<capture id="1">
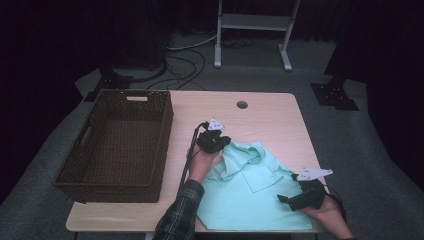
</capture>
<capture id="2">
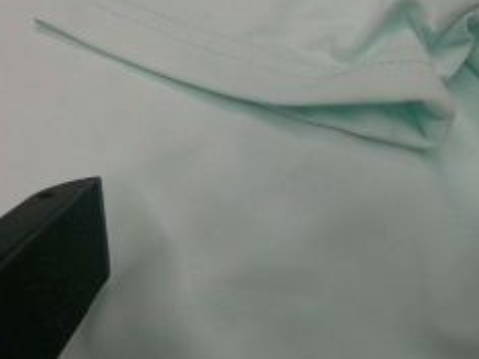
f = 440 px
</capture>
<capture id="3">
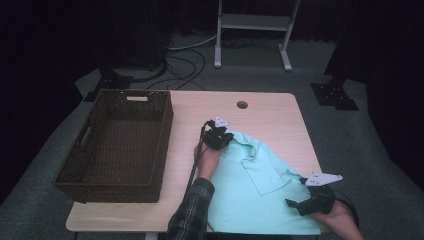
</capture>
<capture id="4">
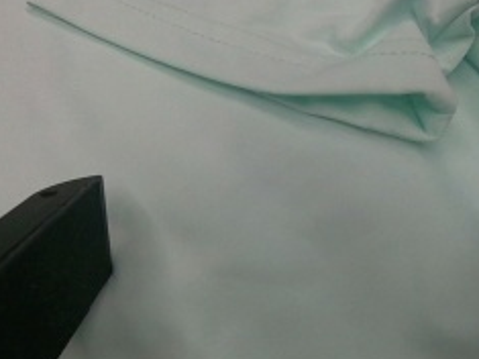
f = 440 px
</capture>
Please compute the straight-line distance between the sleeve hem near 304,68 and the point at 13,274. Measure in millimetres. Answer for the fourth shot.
69
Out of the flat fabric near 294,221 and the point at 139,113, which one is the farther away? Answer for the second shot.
point at 139,113
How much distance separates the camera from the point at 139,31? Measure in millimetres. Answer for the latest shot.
110
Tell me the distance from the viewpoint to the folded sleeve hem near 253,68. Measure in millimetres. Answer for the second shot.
102
